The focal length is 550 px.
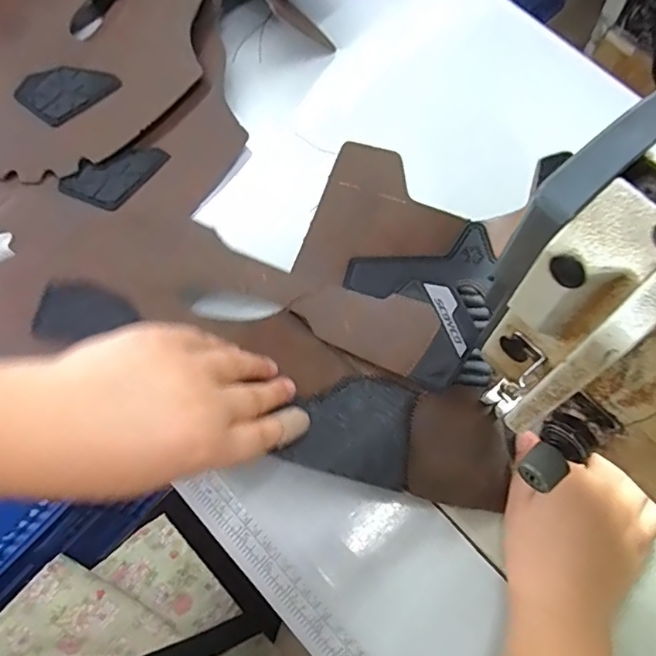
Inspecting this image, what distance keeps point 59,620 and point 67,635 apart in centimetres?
1.4

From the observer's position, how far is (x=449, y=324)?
1.216 ft

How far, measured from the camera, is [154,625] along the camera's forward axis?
47.1 cm

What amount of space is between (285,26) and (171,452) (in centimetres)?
42.8

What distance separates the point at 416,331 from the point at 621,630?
0.240 metres

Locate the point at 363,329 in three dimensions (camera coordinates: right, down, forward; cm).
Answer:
(2.6, 0.2, 38.8)

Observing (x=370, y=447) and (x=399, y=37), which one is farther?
(x=399, y=37)

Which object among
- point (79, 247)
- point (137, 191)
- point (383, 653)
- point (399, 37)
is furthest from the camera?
point (399, 37)

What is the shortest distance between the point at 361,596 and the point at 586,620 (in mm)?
134

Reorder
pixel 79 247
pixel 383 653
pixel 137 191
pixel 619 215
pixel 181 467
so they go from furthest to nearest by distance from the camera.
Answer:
pixel 137 191
pixel 79 247
pixel 383 653
pixel 181 467
pixel 619 215

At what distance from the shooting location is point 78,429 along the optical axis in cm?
24.4

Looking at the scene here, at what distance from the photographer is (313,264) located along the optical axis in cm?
41.5

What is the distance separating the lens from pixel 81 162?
46.4 centimetres

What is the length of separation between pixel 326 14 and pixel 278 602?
51.6cm

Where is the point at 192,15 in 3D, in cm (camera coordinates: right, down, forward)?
(-11.1, -26.0, 48.6)

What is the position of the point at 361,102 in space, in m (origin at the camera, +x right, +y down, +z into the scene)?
(0.033, -0.210, 0.529)

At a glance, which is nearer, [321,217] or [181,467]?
[181,467]

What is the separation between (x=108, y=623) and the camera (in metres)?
0.467

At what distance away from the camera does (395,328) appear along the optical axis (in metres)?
0.381

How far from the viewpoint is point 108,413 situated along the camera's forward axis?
0.807 feet

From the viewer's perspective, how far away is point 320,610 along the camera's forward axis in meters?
0.346

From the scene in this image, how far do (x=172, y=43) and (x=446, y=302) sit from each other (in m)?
0.315

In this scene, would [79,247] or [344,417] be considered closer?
[344,417]
